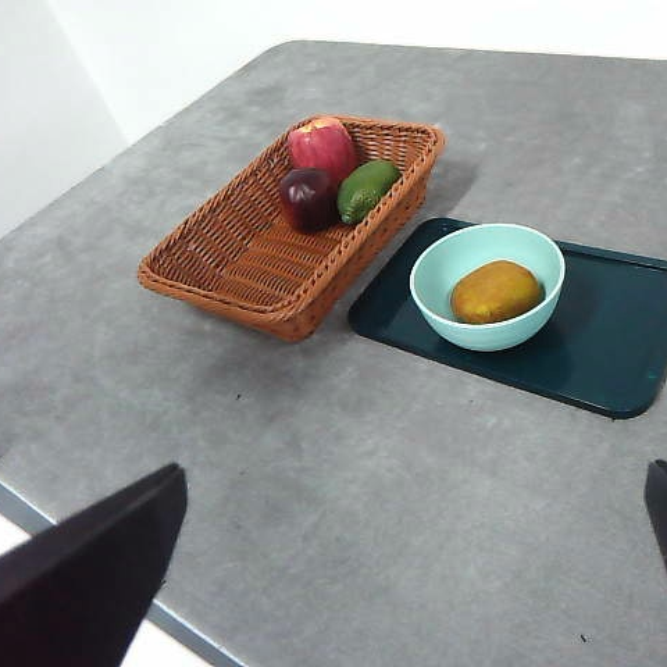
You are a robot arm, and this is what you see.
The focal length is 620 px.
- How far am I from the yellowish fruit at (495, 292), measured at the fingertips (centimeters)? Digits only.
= 37.4
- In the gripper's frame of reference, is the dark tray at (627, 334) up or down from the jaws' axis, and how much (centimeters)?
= 10.6 down
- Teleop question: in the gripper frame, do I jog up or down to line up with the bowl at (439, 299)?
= down
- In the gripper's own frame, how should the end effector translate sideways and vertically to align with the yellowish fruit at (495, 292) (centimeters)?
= 6.2 right, then 7.6 down
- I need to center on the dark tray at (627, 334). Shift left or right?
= right
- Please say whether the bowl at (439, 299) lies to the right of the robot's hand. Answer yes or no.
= yes
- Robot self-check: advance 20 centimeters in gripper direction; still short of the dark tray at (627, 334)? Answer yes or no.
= yes
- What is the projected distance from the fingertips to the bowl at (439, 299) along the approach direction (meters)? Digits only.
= 0.384
